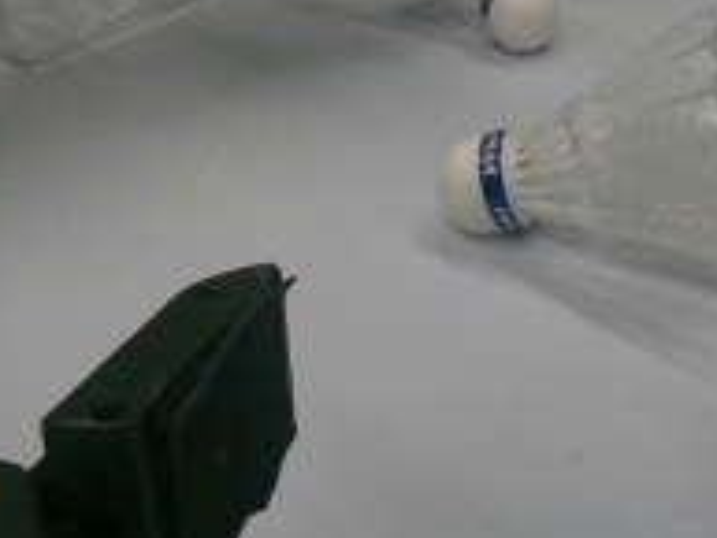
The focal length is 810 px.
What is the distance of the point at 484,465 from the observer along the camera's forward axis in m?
0.158

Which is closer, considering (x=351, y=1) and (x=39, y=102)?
(x=39, y=102)

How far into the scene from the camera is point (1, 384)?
0.203 m

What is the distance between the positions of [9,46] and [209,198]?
0.142 metres

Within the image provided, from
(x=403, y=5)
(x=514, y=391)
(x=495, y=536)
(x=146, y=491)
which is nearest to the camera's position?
(x=146, y=491)

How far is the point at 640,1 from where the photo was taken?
1.048ft

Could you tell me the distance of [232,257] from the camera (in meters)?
0.227

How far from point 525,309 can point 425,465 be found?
0.050 meters

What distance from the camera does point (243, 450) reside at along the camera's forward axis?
0.088m

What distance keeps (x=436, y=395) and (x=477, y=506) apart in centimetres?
3.0

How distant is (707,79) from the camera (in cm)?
15.8

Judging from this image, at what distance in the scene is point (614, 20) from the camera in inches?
12.14

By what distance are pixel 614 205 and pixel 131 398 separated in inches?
5.34

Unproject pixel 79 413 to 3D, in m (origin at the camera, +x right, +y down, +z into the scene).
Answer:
(-0.022, 0.012, 0.071)

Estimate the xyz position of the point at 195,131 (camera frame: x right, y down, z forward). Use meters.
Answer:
(-0.053, -0.046, 0.286)

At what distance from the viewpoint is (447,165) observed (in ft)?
0.677

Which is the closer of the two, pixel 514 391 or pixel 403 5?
pixel 514 391

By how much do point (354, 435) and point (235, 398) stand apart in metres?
0.090

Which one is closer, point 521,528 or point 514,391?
point 521,528

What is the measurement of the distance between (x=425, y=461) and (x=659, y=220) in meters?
0.075

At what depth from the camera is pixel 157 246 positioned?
0.776 feet

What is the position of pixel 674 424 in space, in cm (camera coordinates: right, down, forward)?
(6.5, 3.2, 15.7)

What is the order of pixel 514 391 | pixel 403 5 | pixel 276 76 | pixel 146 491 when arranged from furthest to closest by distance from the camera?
pixel 403 5
pixel 276 76
pixel 514 391
pixel 146 491
